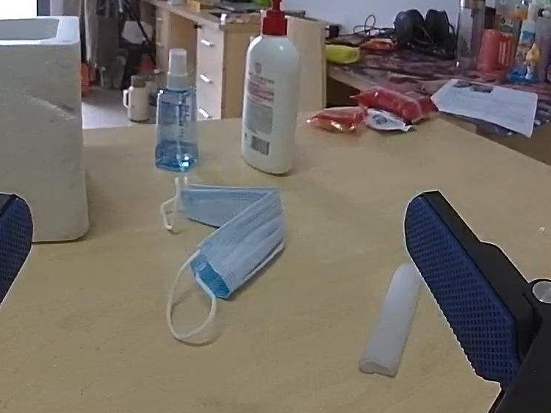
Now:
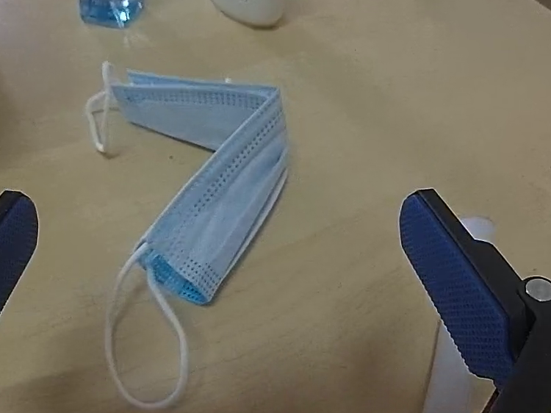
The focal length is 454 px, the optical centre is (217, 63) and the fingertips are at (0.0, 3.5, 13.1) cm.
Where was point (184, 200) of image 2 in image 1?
[218, 235]
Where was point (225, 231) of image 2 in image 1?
[242, 256]
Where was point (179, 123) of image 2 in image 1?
[220, 214]
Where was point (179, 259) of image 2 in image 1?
[213, 262]
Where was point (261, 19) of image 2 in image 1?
[276, 169]
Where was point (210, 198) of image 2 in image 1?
[235, 238]
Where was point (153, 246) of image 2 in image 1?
[198, 254]
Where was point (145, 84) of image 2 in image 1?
[200, 190]
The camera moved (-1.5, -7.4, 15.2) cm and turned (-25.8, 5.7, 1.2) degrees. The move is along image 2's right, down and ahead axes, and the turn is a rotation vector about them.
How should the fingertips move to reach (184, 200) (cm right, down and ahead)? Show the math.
Same point in image 1: (218, 235)
Lens distortion: small
Without the rotation = (218, 235) rotated by (25.8, -5.7, -1.2) degrees = (175, 23)
Shift in y = 23 - 200 = -177 px
Pixels from centre = 23 - 63 = -40 px
Depth = (focal length × move down - pixels from centre × move ahead) / shift = (454 × (-7.4) - (-40) × 15.2) / (-177) = (-3359.6 - (-608)) / (-177) = -2751.6 / (-177) = 15.5 cm
Right of the camera = (x - centre x) × depth / focal length = (184 - 217) × 15.5 / 454 = -1.1 cm
Down from the camera = (y - centre y) × depth / focal length = (200 - 63) × 15.5 / 454 = 4.7 cm
From the fingertips = (right, down, depth) - fingertips = (-1.1, 4.7, 15.5) - (0.0, 3.5, 13.1) = (-1.1, 1.2, 2.4) cm
Would the fingertips close on that exact spot? no
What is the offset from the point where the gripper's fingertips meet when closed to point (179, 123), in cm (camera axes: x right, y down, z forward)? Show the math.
Same point in image 1: (220, 214)
Lens distortion: too large to triangulate
Depth ≈ 22.8 cm
Right of the camera = (x - centre x) × depth / focal length = (179 - 217) × 22.8 / 454 = -1.9 cm
Down from the camera = (y - centre y) × depth / focal length = (123 - 63) × 22.8 / 454 = 3.0 cm
From the fingertips = (right, down, depth) - fingertips = (-1.9, 3.0, 22.8) - (0.0, 3.5, 13.1) = (-1.9, -0.5, 9.7) cm
Would the fingertips close on that exact spot? no
